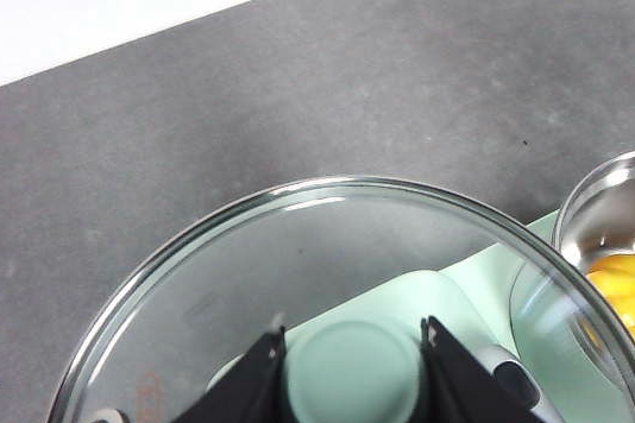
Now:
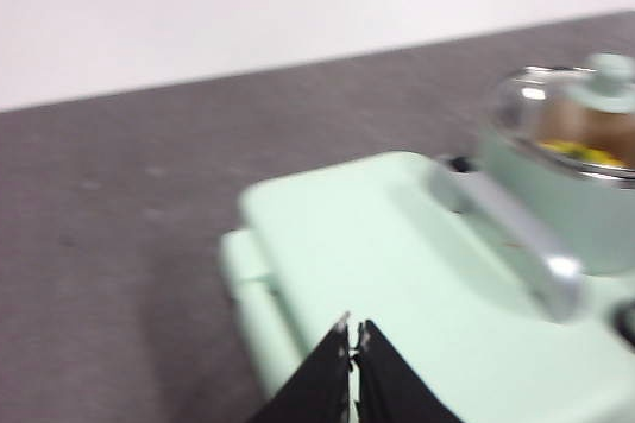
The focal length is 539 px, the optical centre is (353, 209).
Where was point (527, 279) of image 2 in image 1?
out of view
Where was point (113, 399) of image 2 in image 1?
out of view
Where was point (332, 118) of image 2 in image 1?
[323, 109]
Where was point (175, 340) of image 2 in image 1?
out of view
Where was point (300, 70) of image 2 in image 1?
[274, 13]
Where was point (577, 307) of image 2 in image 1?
out of view
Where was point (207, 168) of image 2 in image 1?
[165, 223]
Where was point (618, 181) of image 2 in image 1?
out of view
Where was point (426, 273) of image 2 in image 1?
out of view
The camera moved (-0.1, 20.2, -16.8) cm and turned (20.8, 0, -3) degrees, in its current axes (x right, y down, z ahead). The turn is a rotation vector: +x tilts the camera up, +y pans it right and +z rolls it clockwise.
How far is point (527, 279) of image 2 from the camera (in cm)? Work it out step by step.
Same point in image 1: out of view, so can't triangulate
Depth by eye ≈ 32.7 cm
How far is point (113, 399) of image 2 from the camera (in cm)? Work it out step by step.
Same point in image 1: out of view, so can't triangulate
Depth by eye ≈ 36.3 cm
